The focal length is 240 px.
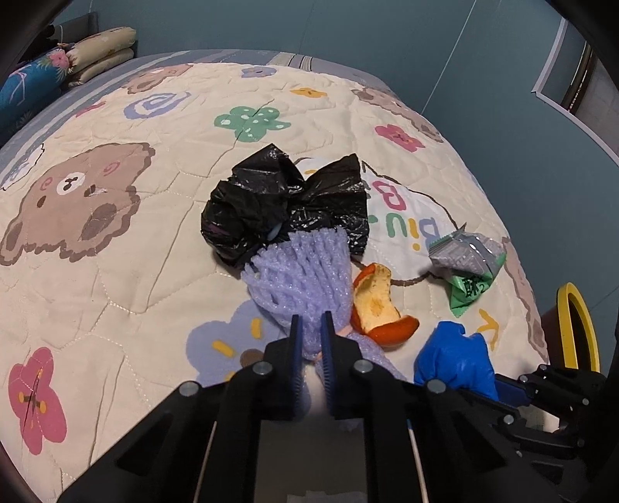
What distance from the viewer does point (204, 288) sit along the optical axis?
0.467 feet

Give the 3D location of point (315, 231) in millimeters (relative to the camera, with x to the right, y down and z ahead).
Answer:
(4, -20, 153)

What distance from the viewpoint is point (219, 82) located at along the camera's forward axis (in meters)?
0.328

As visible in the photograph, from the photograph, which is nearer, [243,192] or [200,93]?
[243,192]

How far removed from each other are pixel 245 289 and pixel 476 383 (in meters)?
0.162

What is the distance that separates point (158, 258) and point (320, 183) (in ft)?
0.429

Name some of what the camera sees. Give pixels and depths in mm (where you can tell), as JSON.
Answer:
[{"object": "cartoon-print quilt", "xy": [116, 278], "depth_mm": 125}, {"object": "orange peel", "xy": [377, 305], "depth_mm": 157}, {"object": "crumpled black plastic bag", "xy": [286, 201], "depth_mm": 144}, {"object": "green-silver snack wrapper", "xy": [468, 266], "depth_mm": 156}, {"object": "purple foam fruit net", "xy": [301, 278]}]

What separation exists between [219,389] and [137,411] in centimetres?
7.4

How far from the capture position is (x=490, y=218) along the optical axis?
0.878ft

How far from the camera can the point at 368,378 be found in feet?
0.231

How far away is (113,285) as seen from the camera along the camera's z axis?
12.2 centimetres

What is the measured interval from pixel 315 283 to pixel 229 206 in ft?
0.217

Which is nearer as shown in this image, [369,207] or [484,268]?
[484,268]

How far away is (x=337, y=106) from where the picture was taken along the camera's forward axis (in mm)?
334

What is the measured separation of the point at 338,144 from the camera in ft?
0.876

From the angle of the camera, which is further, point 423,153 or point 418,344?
point 423,153

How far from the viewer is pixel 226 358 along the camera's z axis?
0.120 m

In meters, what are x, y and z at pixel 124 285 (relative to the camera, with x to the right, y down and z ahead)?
(-0.126, 0.016, 0.125)
